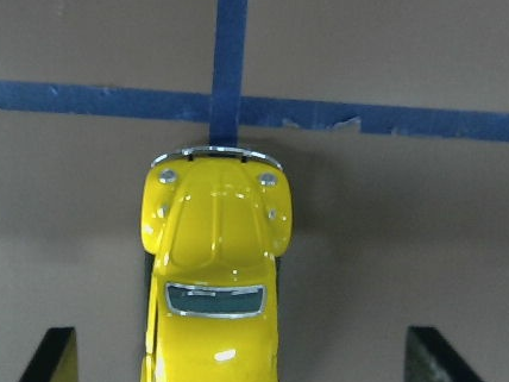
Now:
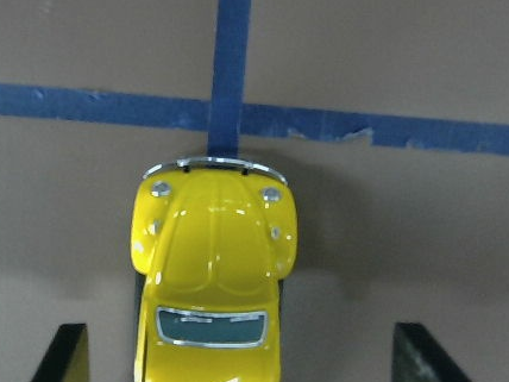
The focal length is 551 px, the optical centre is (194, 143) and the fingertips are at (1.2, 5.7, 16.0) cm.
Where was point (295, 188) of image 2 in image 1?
[290, 172]
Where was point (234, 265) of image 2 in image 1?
[235, 244]
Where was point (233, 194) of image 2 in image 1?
[233, 180]
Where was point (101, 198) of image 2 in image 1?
[113, 184]
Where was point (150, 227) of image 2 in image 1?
[158, 211]
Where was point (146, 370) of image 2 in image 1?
[157, 340]
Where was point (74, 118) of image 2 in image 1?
[86, 112]
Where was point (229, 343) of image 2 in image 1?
[231, 313]
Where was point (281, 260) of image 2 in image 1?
[277, 238]
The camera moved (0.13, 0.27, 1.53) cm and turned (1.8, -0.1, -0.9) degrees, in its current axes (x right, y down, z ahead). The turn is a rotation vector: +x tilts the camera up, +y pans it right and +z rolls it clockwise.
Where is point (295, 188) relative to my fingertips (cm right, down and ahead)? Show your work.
In image 1: (290, 172)
Lens distortion: small
Corrected for the turn = (290, 172) rotated by (-1.8, 0.1, 0.9) degrees = (291, 191)
Shift in x = 291 - 295 = -4 px, too small to triangulate
Depth ~ 17.4 cm
Right of the camera = (x - centre x) * depth / focal length = (295 - 194) * 17.4 / 551 = 3.2 cm
Down from the camera = (y - centre y) * depth / focal length = (188 - 143) * 17.4 / 551 = 1.4 cm
Offset = (right, down, depth) - fingertips = (3.2, 1.4, 17.4) - (1.2, 5.7, 16.0) = (2.0, -4.3, 1.4) cm
Between the fingers? no
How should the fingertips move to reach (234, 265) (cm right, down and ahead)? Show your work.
In image 1: (235, 244)
Lens distortion: small
Corrected for the turn = (235, 244) rotated by (-1.8, 0.1, 0.9) degrees = (234, 263)
Shift in y = 263 - 265 = -2 px, too small to triangulate
Depth ~ 14.6 cm
Right of the camera = (x - centre x) * depth / focal length = (234 - 194) * 14.6 / 551 = 1.1 cm
Down from the camera = (y - centre y) * depth / focal length = (265 - 143) * 14.6 / 551 = 3.2 cm
Offset = (right, down, depth) - fingertips = (1.1, 3.2, 14.6) - (1.2, 5.7, 16.0) = (-0.1, -2.5, -1.4) cm
Between the fingers? no
